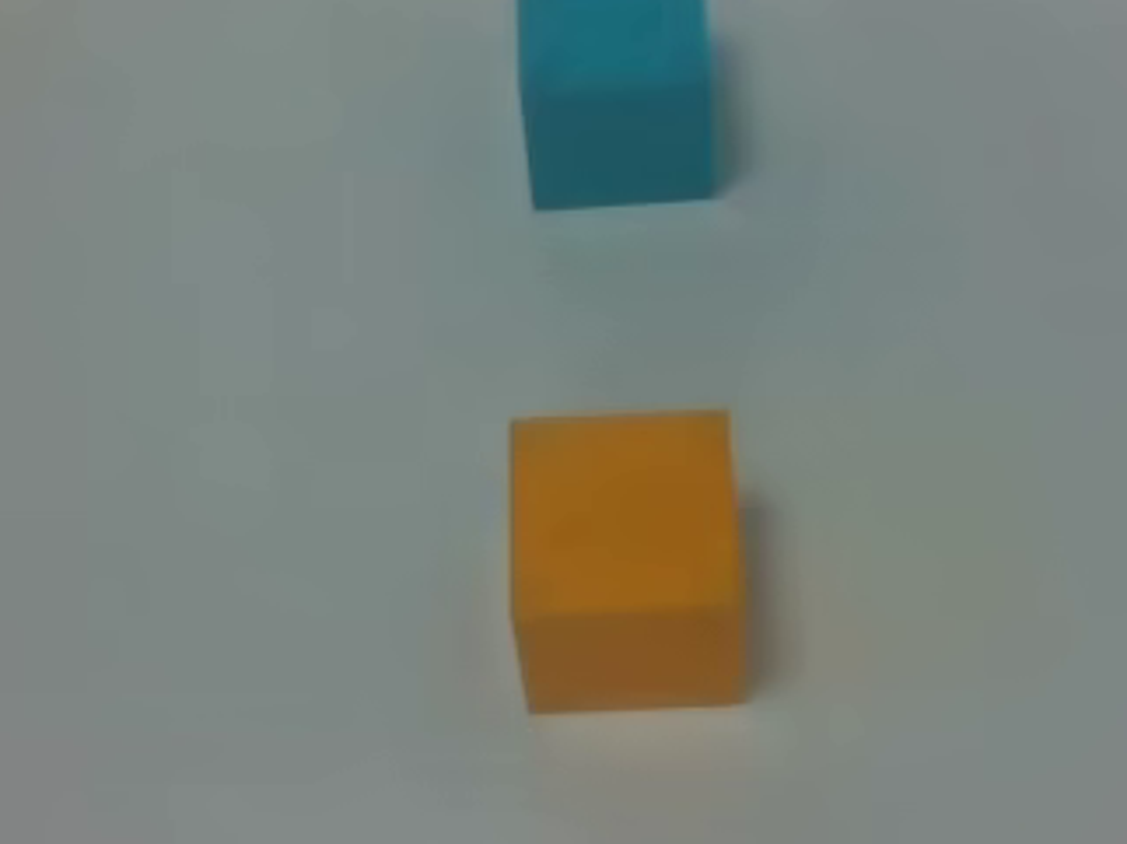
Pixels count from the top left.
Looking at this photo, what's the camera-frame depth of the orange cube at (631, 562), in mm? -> 364 millimetres
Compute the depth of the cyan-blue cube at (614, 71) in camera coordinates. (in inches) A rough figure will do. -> 17 inches
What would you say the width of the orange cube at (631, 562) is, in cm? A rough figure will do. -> 4 centimetres
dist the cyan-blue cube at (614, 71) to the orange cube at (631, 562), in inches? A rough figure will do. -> 5 inches
